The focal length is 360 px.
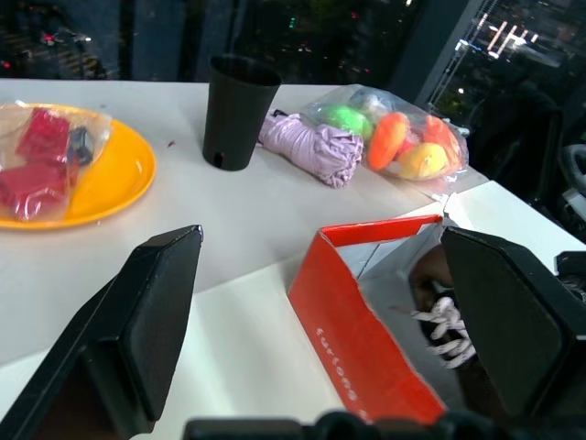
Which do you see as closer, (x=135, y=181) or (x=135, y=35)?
(x=135, y=181)

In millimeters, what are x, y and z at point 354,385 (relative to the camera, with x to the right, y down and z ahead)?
(44, 117, 255)

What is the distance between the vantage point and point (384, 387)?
0.23 m

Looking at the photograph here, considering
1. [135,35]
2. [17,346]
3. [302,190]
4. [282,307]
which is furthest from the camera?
[135,35]

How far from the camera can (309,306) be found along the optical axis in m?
0.29

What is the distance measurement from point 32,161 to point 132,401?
317 millimetres

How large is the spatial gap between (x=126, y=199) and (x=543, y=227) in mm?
661

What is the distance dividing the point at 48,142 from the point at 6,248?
10.5 centimetres

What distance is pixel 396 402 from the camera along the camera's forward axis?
0.23 metres

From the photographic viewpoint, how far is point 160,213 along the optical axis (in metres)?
0.35

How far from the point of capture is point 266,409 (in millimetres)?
241

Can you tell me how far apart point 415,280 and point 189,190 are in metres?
0.25

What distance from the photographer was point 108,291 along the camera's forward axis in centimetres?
6.8

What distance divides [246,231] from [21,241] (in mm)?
190

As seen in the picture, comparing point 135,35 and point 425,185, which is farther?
point 135,35

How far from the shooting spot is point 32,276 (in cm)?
26.4

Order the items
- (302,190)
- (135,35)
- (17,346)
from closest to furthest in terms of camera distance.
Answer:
1. (17,346)
2. (302,190)
3. (135,35)

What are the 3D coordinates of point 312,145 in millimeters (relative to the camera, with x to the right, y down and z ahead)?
(25, -97, 460)

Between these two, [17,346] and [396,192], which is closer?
[17,346]

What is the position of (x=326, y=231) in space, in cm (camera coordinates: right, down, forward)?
(2.5, 0.8, 27.6)

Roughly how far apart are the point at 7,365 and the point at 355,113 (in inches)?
20.07

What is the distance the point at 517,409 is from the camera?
7.1cm

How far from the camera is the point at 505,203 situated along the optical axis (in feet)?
2.12
